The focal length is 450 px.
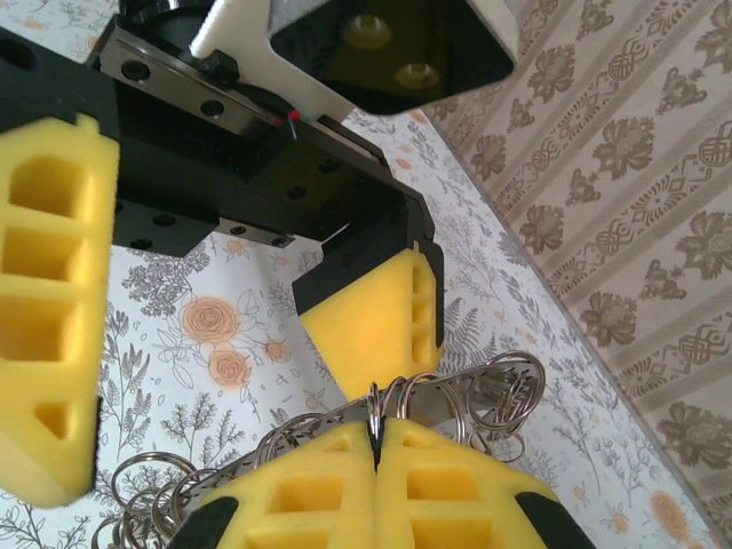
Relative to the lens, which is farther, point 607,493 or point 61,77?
point 607,493

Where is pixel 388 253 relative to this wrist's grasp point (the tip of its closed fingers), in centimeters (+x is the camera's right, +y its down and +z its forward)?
(0.5, -4.3, 6.5)

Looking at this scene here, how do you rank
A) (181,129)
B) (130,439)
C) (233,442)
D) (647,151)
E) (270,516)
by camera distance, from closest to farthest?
(270,516) → (181,129) → (130,439) → (233,442) → (647,151)

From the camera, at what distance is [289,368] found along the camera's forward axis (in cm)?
33.7

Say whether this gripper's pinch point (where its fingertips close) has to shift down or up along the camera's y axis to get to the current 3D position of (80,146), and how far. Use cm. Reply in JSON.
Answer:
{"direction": "up", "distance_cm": 5.8}

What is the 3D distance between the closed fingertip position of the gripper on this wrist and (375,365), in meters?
0.059

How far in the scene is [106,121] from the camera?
0.082m

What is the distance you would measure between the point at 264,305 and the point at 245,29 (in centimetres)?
27.5

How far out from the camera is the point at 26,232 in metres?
0.069

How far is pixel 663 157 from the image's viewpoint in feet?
1.517

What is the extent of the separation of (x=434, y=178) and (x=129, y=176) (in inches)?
19.95

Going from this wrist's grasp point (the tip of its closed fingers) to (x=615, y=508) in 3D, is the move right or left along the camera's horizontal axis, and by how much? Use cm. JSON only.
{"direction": "right", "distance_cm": 21.2}

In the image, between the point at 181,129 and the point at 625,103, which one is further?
the point at 625,103

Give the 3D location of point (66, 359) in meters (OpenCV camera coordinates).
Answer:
(-0.049, 0.014, 0.071)

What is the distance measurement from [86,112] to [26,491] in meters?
0.064

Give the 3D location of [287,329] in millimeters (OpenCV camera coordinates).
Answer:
(-65, 45, 357)

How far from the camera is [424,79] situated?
109 millimetres

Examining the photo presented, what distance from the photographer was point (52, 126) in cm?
7.4

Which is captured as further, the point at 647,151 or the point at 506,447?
the point at 647,151

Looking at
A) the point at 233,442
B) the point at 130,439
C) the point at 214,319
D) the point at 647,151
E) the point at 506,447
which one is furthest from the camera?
the point at 647,151

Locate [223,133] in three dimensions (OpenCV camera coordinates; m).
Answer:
(-0.043, -0.041, 0.130)

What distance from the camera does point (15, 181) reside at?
0.070 meters

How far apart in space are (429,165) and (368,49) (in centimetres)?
52.9

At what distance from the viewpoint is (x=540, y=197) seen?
0.589 metres

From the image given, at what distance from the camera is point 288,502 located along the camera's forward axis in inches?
2.78

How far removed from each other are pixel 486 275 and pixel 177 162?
0.433 m

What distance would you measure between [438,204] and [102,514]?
0.452 m
